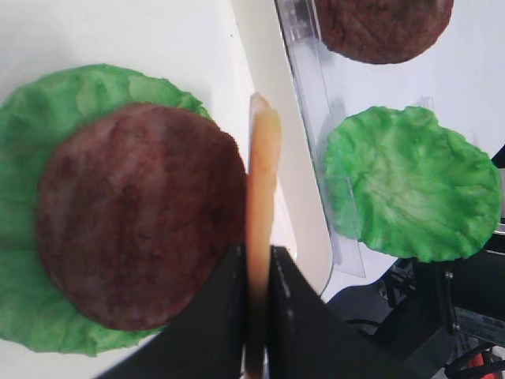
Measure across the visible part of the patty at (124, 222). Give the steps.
Actual span ≈ 8.4 cm
Edge pixels: (63, 292), (213, 122)
Span in the image = √((213 − 63)² + (292 − 122)²) = 227 px
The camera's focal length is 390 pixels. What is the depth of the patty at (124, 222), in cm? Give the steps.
Distance = focal length × actual span / span in the image = 390 × 8.4 / 227 = 14.4 cm
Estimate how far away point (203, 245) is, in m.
0.168
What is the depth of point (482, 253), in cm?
41.8
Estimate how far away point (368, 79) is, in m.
0.309
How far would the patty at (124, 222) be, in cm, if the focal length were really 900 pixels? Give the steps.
Distance = focal length × actual span / span in the image = 900 × 8.4 / 227 = 33.3 cm
